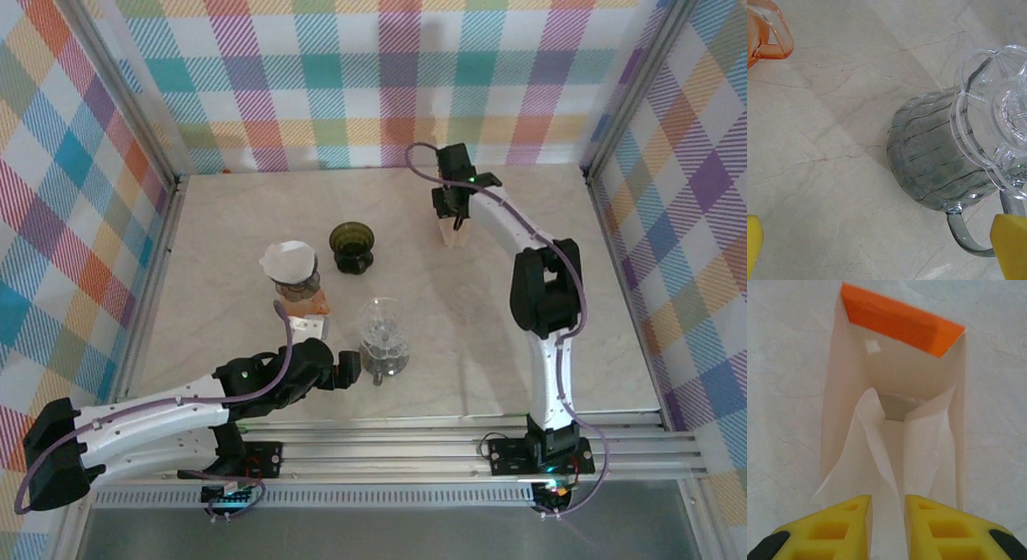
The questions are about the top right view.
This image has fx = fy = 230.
**How much distance separates the camera from the surface at [902, 19]?**
It's about 265 mm away.

**Which one is less deep in the scene, the surface at [1016, 131] or the surface at [804, 192]?**
Going with the surface at [1016, 131].

**How far off is the surface at [852, 194] from whoever took this picture?**
191 mm, roughly.

**Looking at this photo, what's the depth of the surface at [989, 190]?**
160 mm from the camera.

**How far does the camera sit from the surface at [838, 177]?**
191 mm from the camera.

**How far is the surface at [886, 37] from me, looking through this camera?**
That's 249 mm.

**Judging from the image, how far is the surface at [838, 177] from the surface at [886, 37]?**
The distance is about 160 mm.

**Please give distance of the surface at [1016, 131] from the surface at [989, 190].**
It's about 51 mm.

